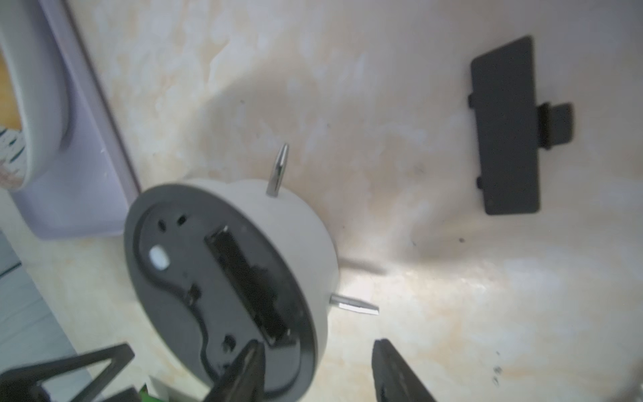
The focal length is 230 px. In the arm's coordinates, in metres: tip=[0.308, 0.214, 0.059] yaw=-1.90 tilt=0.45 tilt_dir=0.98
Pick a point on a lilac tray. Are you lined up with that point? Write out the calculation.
Lilac tray: at (77, 201)
Spot straight below the gripper: (319, 342)
Offset right in the picture ≈ -0.304 m
Offset up in the picture ≈ 0.009 m
Picture right, in the arm's axes = (cos(yaw), sin(yaw)) = (cos(-1.90), sin(-1.90)) = (-0.323, -0.946)
Picture up, in the arm's axes = (-sin(yaw), cos(yaw)) = (0.946, -0.323)
Move = offset right · picture right + offset up · picture up = -0.304 · (-0.323, -0.946) + 0.009 · (0.946, -0.323) = (0.107, 0.285) m
New position = tip + move = (0.308, 0.214) + (0.107, 0.285) = (0.415, 0.499) m
Distance to move = √(0.107² + 0.285²) = 0.304 m
Lined up (within 0.02 m)? 0.304 ≥ 0.02, so no
